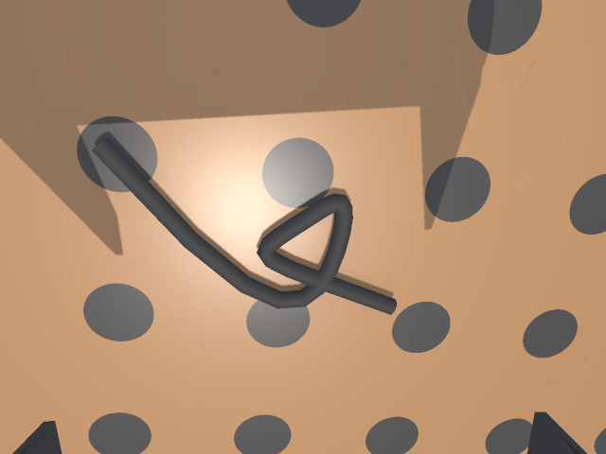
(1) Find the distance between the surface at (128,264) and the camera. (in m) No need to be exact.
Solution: 0.16 meters
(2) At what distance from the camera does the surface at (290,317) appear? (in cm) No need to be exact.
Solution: 18 centimeters
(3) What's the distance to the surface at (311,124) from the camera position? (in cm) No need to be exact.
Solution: 15 centimeters
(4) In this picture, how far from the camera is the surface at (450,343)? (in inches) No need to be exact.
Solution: 8 inches
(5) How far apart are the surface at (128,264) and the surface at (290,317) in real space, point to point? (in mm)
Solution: 64 millimeters
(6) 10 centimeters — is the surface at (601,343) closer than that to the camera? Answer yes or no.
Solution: No
